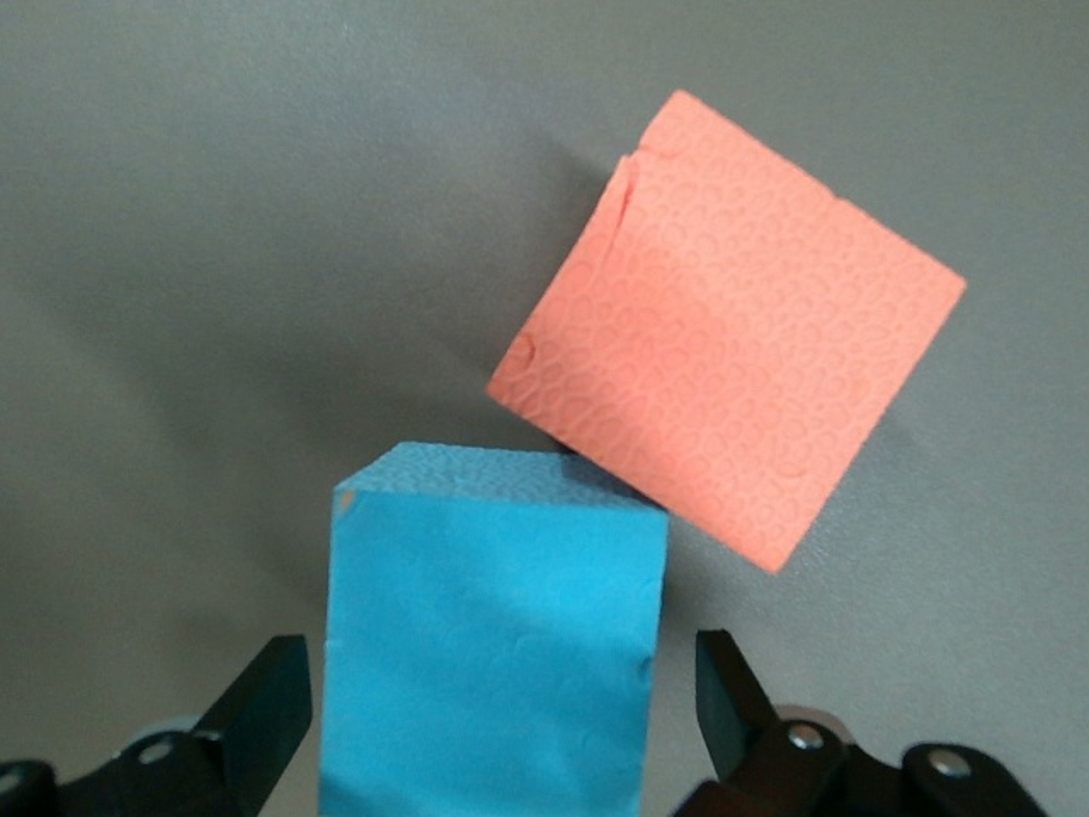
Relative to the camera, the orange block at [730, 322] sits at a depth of 10.9 cm.
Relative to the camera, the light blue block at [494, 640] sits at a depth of 11.5 cm.
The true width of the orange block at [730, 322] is 5.9 cm.
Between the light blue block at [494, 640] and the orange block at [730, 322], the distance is 6.8 cm.
